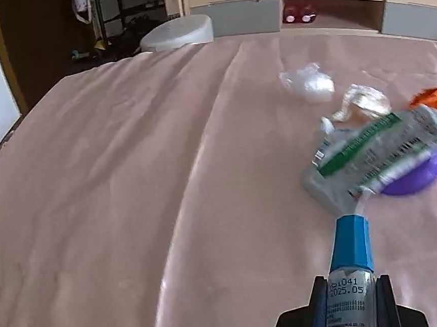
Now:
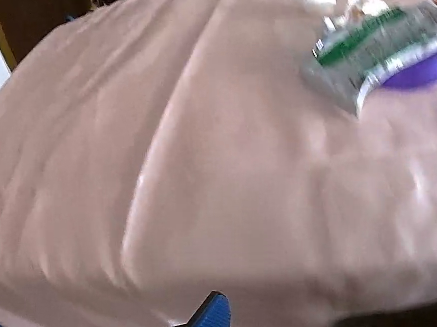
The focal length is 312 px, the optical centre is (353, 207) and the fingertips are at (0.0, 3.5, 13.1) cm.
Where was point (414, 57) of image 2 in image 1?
[406, 168]
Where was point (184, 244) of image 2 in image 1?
out of view
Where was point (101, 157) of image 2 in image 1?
[122, 253]
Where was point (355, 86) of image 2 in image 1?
[353, 198]
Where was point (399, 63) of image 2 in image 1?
[393, 175]
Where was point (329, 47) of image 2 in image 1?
[329, 157]
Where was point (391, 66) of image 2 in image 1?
[386, 178]
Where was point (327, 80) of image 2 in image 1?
[327, 193]
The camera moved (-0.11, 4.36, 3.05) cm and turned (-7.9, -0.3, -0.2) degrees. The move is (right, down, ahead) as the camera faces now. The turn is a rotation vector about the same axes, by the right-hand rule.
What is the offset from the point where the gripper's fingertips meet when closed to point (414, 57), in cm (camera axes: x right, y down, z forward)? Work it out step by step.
In image 1: (406, 168)
Lens distortion: too large to triangulate
Depth ≈ 19.2 cm
Right of the camera ≈ 4.1 cm
Down from the camera ≈ -10.2 cm
From the fingertips = (right, down, depth) − fingertips = (4.1, -10.2, 19.2) − (0.0, 3.5, 13.1) = (4.1, -13.7, 6.1) cm
Would the fingertips close on that exact spot? no
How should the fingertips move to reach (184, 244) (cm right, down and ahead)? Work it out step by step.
In image 1: out of view, so can't triangulate
Depth ≈ 14.0 cm
Right of the camera ≈ -8.5 cm
Down from the camera ≈ 1.9 cm
From the fingertips = (right, down, depth) − fingertips = (-8.5, 1.9, 14.0) − (0.0, 3.5, 13.1) = (-8.5, -1.6, 0.9) cm
Would the fingertips close on that exact spot? no
